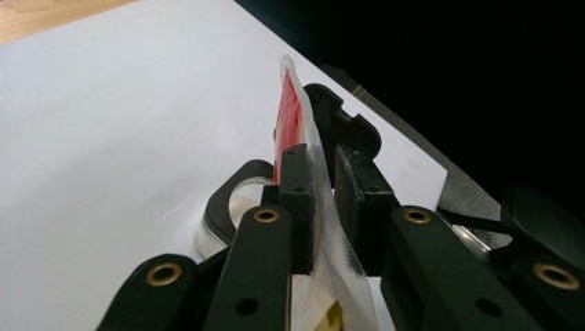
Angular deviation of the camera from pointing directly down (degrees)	38°
